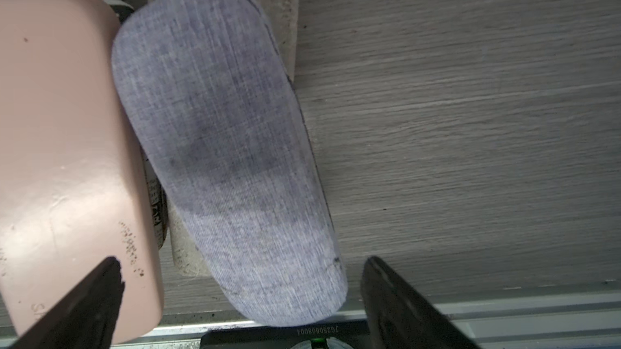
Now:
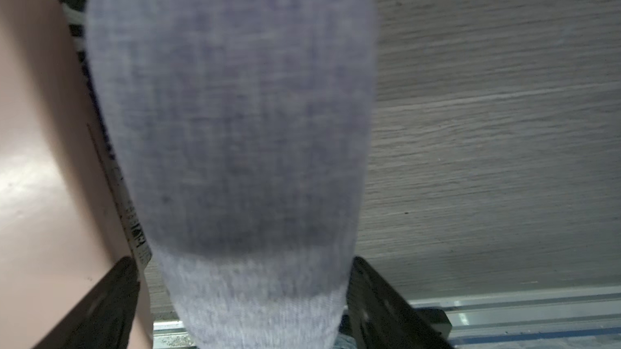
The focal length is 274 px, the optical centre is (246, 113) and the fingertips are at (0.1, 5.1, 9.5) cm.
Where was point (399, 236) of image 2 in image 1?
[381, 233]
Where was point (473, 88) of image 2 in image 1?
[421, 95]
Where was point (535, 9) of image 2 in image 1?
[456, 34]
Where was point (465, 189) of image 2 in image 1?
[432, 186]
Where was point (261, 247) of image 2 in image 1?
[239, 184]
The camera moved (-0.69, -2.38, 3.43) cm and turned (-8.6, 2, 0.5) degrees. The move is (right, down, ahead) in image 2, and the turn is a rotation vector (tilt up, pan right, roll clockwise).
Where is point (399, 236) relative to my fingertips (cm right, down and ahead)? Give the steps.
Match in image 1: (381, 233)
Lens distortion: small
Corrected for the turn = (381, 233) rotated by (8.6, -2, -0.5) degrees = (364, 184)
Disparity in y = 184 - 236 = -52 px
Pixels from centre = 184 - 113 = 71 px
Depth = (focal length * move down - pixels from centre * move ahead) / disparity = (274 * (-2.38) - 71 * 3.43) / (-52) = (-652.12 - 243.53) / (-52) = -895.65 / (-52) = 17.2 cm
Right of the camera ≈ 9.6 cm
Down from the camera ≈ 7.2 cm
From the fingertips = (right, down, depth) - fingertips = (9.6, 7.2, 17.2) - (0.1, 5.1, 9.5) = (9.5, 2.1, 7.7) cm
Between the fingers? no
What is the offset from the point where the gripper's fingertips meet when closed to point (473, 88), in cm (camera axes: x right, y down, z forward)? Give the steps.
Match in image 1: (421, 95)
Lens distortion: small
Corrected for the turn = (421, 95) rotated by (8.6, -2, -0.5) degrees = (411, 52)
Disparity in x = 411 - 473 = -62 px
Pixels from centre = 411 - 246 = 165 px
Depth = (focal length * move right - pixels from centre * move ahead) / disparity = (274 * (-0.69) - 165 * 3.43) / (-62) = (-189.06 - 565.95) / (-62) = -755.01 / (-62) = 12.2 cm
Right of the camera = (x - centre x) * depth / focal length = (473 - 246) * 12.2 / 274 = 10.1 cm
Down from the camera = (y - centre y) * depth / focal length = (88 - 113) * 12.2 / 274 = -1.1 cm
From the fingertips = (right, down, depth) - fingertips = (10.1, -1.1, 12.2) - (0.1, 5.1, 9.5) = (10.0, -6.2, 2.7) cm
Between the fingers? no
